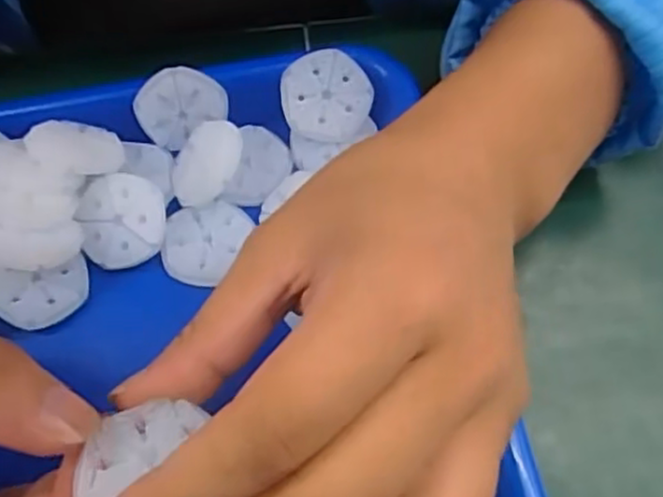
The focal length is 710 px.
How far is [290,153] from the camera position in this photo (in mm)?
309

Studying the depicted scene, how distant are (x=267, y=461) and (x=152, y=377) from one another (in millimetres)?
57

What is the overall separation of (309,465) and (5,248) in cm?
16.8

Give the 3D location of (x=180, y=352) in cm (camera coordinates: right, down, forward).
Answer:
(-4.1, 2.9, 19.3)

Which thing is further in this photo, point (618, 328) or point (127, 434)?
point (618, 328)

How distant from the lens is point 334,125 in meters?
0.303

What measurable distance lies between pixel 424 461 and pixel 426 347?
0.091 ft

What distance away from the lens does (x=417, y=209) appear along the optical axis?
17.9cm

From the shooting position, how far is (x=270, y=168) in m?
0.306

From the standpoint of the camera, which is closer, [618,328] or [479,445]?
[479,445]

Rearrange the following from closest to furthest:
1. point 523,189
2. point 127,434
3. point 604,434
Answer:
1. point 127,434
2. point 523,189
3. point 604,434

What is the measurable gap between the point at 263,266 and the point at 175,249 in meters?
0.100

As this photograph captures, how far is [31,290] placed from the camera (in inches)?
10.94

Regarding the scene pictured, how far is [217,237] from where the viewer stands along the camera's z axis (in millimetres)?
290

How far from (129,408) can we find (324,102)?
0.160 metres

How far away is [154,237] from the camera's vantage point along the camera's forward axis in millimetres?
283

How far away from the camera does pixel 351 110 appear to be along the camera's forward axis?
0.302 metres

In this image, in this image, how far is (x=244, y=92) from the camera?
31.0cm

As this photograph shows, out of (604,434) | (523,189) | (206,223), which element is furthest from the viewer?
(206,223)

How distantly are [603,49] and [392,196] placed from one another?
12.0 cm

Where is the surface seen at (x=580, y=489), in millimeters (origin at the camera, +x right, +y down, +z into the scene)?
(91, 88, 257)

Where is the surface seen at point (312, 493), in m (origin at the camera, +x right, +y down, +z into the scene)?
(-0.004, 0.054, 0.157)
